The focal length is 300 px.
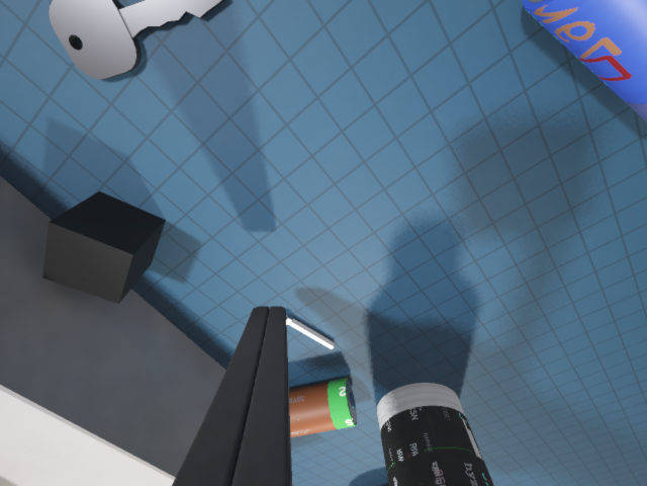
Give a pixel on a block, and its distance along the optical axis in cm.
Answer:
(101,246), 10.5 cm

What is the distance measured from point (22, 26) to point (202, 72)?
55 mm

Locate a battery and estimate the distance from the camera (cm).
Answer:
[321, 407], 17.2 cm

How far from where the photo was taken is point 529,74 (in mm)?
102

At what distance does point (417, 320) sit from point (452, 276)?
3.3 cm

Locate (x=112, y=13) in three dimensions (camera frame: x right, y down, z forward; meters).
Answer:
(-0.063, -0.069, 0.090)

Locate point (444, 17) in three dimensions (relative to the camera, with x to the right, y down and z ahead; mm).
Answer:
(38, -71, 94)

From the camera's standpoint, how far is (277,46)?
0.319 ft

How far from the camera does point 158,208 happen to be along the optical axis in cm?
12.7

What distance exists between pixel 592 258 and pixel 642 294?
4.3 cm

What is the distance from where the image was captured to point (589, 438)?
235mm

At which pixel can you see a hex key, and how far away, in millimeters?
[309,331], 163 millimeters

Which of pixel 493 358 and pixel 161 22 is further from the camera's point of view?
pixel 493 358

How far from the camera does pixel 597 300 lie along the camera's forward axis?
0.158 metres

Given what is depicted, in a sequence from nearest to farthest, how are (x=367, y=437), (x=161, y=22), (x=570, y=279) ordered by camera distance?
1. (x=161, y=22)
2. (x=570, y=279)
3. (x=367, y=437)

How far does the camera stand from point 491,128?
0.365ft

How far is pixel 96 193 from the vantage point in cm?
12.0

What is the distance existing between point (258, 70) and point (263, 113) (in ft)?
0.045

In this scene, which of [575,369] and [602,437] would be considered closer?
[575,369]

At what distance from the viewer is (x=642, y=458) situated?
25.3 cm
